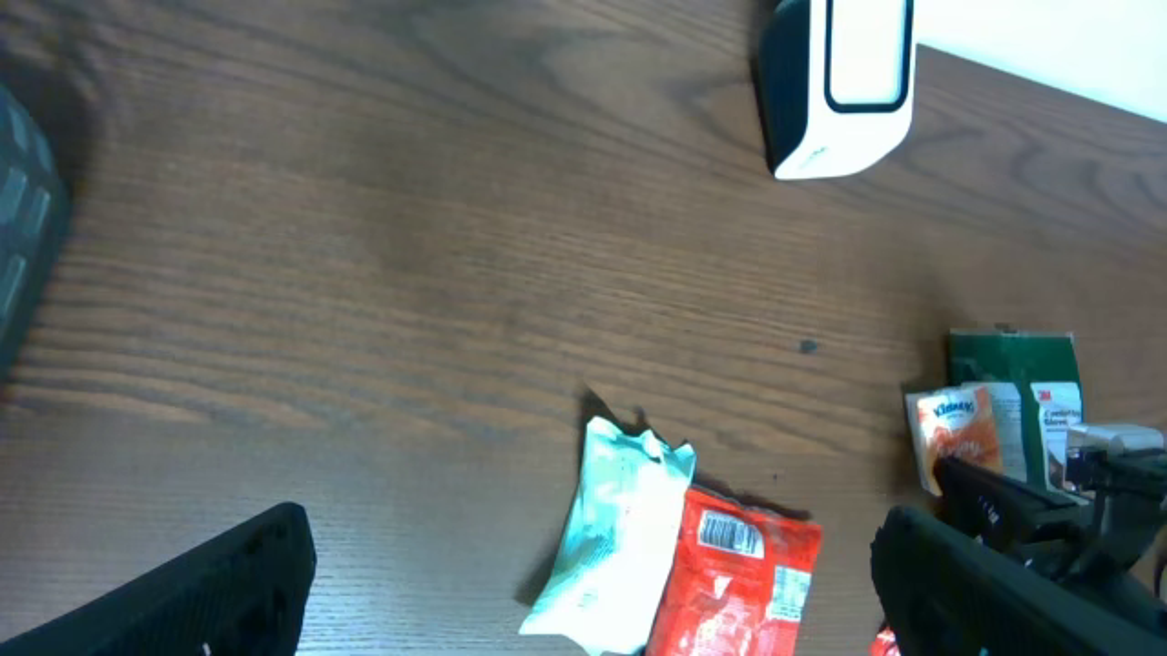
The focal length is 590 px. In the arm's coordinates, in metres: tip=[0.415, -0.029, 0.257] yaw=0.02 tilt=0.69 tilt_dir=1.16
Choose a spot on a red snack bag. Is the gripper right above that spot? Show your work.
Red snack bag: at (748, 549)
Spot straight below the gripper: (434, 454)
Gap right in the picture ≈ 0.189 m
Gap up in the picture ≈ -0.058 m
Picture right, in the arm's axes = (cos(yaw), sin(yaw)) = (cos(0.02), sin(0.02)) = (1.000, 0.020)
Picture up, in the arm's axes = (-sin(yaw), cos(yaw)) = (-0.020, 1.000)
Move = gap right × picture right + gap up × picture up = 0.189 × (1.000, 0.020) + (-0.058) × (-0.020, 1.000) = (0.190, -0.054) m
Goal = tip + move = (0.415, -0.029) + (0.190, -0.054) = (0.605, -0.083) m
Distance to move = √(0.190² + (-0.054)²) = 0.198 m
Lined up (within 0.02 m)? 0.198 ≥ 0.02, so no
